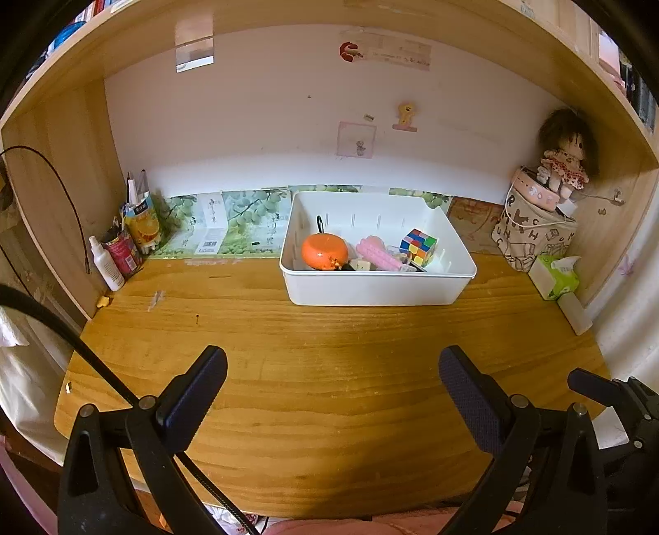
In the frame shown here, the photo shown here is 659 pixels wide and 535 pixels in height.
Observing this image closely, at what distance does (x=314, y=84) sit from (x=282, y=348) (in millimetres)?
441

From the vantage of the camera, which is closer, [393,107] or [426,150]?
[393,107]

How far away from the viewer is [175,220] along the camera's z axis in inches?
20.70

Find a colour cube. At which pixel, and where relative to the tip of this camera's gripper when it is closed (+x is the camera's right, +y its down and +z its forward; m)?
(418, 245), offset (0.161, -0.088, 0.309)

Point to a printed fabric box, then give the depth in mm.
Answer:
[531,234], 421 mm

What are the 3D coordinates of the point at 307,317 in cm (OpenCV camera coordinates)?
(-3.6, 6.5, 38.8)

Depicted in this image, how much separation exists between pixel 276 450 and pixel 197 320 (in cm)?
24.0

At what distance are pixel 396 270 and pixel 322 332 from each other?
5.78 inches

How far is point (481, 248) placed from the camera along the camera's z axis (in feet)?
1.755

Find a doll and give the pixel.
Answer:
(564,156)

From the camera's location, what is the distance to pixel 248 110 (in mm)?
375

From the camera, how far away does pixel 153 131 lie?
366 millimetres

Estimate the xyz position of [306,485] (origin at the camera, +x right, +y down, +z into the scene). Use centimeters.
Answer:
(-2.8, 24.1, 21.4)

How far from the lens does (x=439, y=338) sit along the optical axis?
0.365 m

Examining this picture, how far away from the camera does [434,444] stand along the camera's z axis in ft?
0.815

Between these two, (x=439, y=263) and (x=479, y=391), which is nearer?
(x=479, y=391)

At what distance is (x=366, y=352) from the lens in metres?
0.348

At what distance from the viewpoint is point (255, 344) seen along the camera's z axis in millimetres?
349

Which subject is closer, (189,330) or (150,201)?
(189,330)

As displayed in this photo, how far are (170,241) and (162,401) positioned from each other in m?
0.572

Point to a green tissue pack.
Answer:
(553, 275)

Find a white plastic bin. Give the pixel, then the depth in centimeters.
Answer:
(370,288), 36.8 centimeters
